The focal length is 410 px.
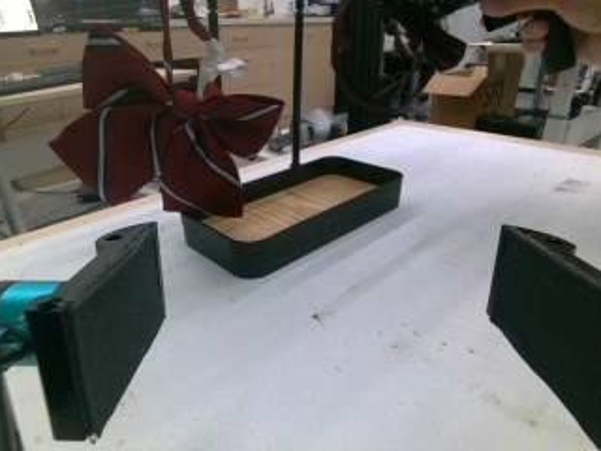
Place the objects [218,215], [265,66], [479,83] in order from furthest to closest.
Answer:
[265,66]
[479,83]
[218,215]

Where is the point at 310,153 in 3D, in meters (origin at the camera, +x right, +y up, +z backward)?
(0.014, 0.101, -0.574)

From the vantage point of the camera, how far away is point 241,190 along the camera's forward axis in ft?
1.009

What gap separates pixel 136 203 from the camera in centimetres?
41.8

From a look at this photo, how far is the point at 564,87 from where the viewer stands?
71.38 inches

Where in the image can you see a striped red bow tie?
(160,132)

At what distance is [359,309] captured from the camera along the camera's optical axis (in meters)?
0.260

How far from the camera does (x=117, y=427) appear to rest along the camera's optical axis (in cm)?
18.3

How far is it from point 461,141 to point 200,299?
0.488 m

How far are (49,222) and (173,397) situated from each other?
199.2 centimetres

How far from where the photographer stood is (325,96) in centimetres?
349.4

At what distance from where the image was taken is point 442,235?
0.346 metres

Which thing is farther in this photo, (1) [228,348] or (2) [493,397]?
(1) [228,348]

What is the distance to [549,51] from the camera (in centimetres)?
36.4

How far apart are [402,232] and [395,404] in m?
0.183

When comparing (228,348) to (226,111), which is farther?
(226,111)

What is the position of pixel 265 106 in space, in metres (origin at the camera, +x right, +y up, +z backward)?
(-0.024, 0.080, -0.275)

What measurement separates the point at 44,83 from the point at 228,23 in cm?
173.0
